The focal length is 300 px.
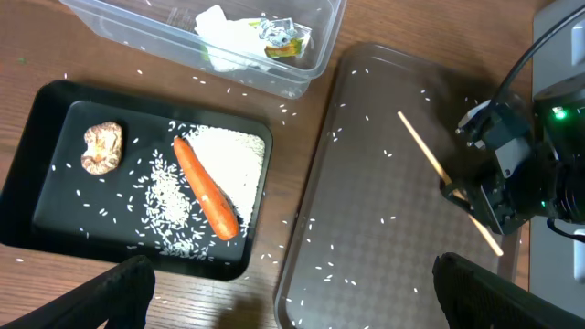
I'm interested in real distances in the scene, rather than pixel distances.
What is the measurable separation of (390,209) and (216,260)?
23.3cm

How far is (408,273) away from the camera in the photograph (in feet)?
1.265

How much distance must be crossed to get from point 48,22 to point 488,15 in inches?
25.18

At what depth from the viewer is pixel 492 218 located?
1.021 ft

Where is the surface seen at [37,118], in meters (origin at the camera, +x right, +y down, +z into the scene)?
(-0.292, -0.053, 0.333)

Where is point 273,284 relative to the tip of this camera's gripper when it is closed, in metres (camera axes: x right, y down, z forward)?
(-0.025, 0.114, 0.271)

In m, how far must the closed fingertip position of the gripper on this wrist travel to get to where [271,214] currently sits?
0.287

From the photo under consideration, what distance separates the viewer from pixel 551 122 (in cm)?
23.3

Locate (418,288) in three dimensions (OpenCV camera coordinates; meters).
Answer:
(0.161, 0.161, 0.384)

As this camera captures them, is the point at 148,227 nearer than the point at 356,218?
Yes

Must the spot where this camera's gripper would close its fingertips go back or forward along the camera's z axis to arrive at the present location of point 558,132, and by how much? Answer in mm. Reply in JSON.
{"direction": "forward", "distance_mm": 136}

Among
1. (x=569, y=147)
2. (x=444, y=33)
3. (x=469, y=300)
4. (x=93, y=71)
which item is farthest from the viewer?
(x=444, y=33)

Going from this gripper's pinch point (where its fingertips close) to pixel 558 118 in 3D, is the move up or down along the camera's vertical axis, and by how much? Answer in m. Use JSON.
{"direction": "up", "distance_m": 0.070}

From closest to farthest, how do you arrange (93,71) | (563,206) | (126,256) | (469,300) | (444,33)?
(469,300)
(563,206)
(126,256)
(93,71)
(444,33)

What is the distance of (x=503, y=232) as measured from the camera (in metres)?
0.308

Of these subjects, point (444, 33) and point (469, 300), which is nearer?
point (469, 300)

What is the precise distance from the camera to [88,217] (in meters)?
0.349

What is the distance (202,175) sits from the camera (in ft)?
1.169

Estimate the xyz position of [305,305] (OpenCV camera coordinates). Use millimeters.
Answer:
(14, 174, 365)

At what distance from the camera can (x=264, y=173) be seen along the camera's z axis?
0.374 metres

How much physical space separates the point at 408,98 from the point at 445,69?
0.259 feet

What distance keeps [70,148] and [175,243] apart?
0.173 metres

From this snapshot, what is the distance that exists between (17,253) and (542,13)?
2.619ft

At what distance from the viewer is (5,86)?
36.6 centimetres

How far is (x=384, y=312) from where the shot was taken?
37.5 cm

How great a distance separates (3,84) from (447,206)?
59.5cm

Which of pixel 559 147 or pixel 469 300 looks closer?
pixel 469 300
